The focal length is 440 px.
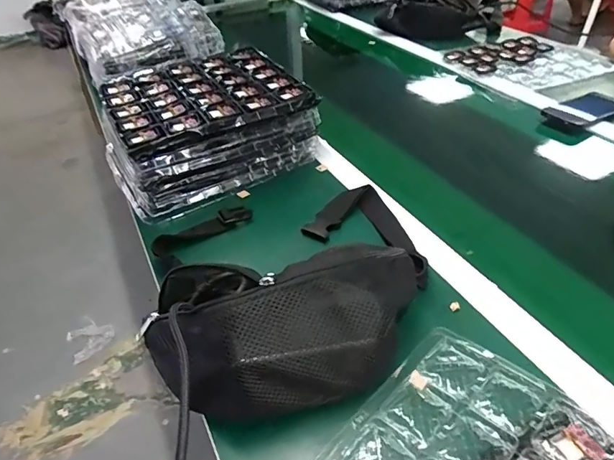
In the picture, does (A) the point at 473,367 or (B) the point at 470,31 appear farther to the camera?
(B) the point at 470,31

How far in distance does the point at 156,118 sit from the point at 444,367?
0.491 metres

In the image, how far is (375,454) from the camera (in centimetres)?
33.8

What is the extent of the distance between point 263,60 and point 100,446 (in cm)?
98.8

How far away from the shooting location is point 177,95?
666mm

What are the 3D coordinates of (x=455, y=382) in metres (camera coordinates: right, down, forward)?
(0.130, 0.133, 0.391)

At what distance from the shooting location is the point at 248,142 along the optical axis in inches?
24.76

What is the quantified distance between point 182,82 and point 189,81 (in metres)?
0.012

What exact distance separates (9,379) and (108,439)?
0.395m

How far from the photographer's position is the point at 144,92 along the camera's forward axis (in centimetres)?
68.0

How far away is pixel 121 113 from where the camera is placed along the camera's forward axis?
62.9 centimetres

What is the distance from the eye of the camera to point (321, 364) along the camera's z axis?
37.8 cm

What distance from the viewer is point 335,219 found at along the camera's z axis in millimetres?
593

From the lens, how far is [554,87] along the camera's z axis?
2.909ft

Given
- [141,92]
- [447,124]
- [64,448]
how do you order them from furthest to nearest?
[447,124] > [64,448] > [141,92]

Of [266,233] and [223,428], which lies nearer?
[223,428]

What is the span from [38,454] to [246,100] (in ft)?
3.339

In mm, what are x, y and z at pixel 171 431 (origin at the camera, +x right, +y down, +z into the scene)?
(-339, 506, 1104)

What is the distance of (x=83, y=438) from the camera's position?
109.8 centimetres

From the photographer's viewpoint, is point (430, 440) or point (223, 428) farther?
point (223, 428)

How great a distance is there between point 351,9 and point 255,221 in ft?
3.515

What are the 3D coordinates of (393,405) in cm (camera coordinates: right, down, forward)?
(7.2, 14.6, 37.0)

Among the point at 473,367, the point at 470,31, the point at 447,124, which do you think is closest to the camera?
the point at 473,367
